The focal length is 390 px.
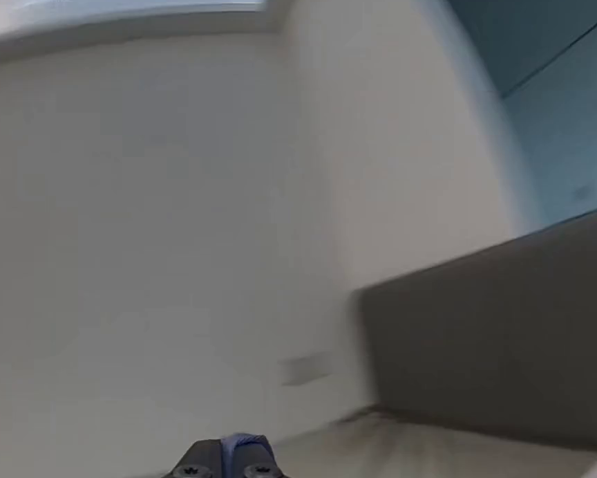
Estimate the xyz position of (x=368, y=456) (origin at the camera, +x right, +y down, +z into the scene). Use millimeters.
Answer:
(231, 641, 1056)

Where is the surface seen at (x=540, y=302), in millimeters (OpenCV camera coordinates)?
(542, 128, 771)

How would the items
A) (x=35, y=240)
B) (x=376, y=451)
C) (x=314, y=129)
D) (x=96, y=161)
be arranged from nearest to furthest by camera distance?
(x=376, y=451) → (x=35, y=240) → (x=96, y=161) → (x=314, y=129)

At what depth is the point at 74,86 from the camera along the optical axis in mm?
1445

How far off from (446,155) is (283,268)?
757 mm

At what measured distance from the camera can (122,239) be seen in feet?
4.403

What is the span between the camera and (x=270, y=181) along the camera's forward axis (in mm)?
1628

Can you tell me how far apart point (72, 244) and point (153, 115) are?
64.1 centimetres

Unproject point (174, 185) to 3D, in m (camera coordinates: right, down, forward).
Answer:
(-0.479, -0.214, 1.475)

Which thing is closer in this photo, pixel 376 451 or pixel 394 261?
pixel 376 451

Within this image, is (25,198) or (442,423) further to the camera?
(25,198)

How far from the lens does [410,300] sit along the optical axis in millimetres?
1217

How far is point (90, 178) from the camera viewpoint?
1361 mm

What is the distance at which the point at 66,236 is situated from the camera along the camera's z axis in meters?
1.268

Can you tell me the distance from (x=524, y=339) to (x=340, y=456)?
65.4 cm

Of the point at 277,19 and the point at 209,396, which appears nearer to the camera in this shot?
the point at 209,396

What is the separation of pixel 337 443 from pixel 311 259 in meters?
0.718

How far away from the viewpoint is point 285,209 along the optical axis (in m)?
1.615

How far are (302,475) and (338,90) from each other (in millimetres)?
1390

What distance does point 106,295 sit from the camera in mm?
1265

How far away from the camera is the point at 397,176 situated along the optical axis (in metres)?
1.302

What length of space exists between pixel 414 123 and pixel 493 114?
264 millimetres

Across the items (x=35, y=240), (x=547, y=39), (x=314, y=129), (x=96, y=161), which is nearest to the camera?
(x=35, y=240)
